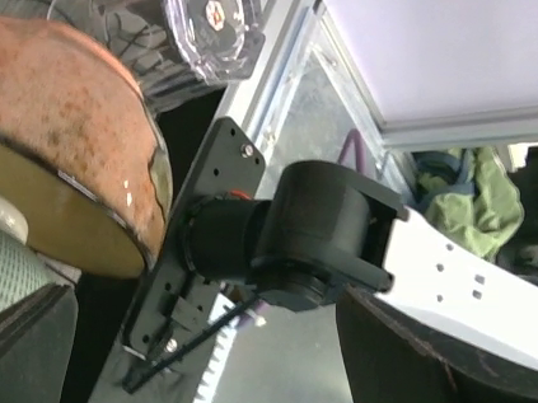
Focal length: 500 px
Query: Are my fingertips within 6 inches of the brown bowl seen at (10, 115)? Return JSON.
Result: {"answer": true}
